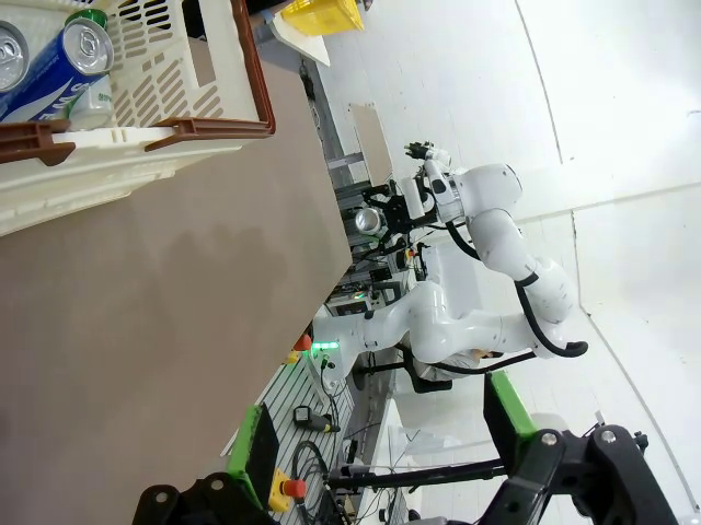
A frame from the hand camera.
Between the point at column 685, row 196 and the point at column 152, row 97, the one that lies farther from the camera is the point at column 685, row 196.
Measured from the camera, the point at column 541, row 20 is 3395mm away.
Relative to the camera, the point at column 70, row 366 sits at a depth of 293mm.
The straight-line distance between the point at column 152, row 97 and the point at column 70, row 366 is 278mm.
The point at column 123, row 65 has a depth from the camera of 342mm.
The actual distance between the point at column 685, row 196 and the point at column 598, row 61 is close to 1888mm.
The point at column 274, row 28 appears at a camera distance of 988mm.
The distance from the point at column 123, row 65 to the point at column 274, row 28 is 801mm.
